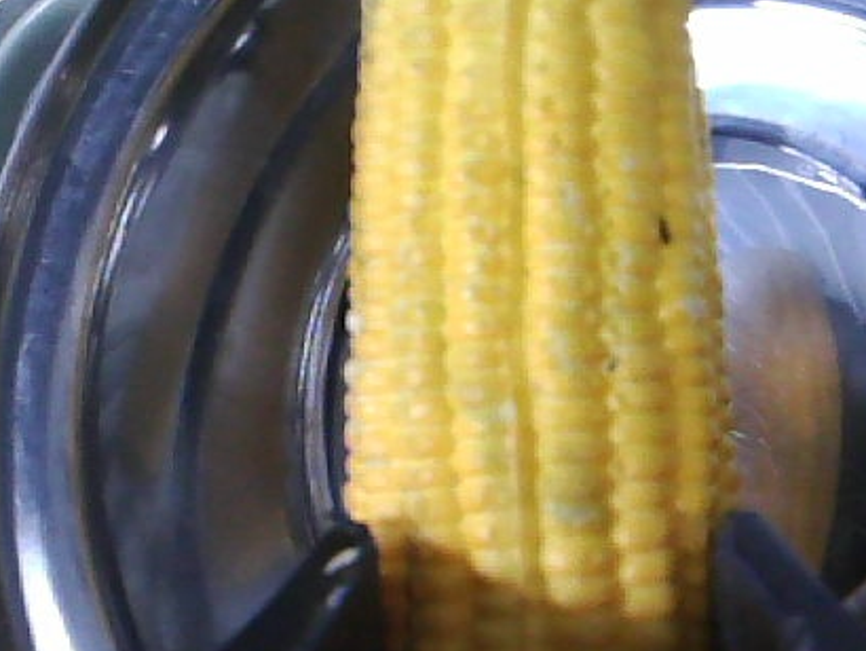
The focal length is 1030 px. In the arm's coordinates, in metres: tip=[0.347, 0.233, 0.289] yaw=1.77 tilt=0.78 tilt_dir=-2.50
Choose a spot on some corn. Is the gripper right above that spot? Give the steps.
Corn: at (535, 252)
Where the gripper would land: (548, 592)
Offset right in the image ≈ 0.007 m
Offset up in the image ≈ 0.034 m
Image right, in the arm's axes = (cos(yaw), sin(yaw)) = (cos(1.77), sin(1.77)) = (-0.198, 0.980)
Image up, in the arm's axes = (-sin(yaw), cos(yaw)) = (-0.980, -0.198)
Move = offset right * image right + offset up * image up = 0.007 * (-0.198, 0.980) + 0.034 * (-0.980, -0.198) = (-0.035, 0.000) m
Target = tip + move = (0.347, 0.233) + (-0.035, 0.000) = (0.312, 0.233) m
Distance to move = sqrt((-0.035)^2 + 0.000^2) = 0.035 m
Lined up (within 0.02 m)? 0.035 >= 0.02, so no
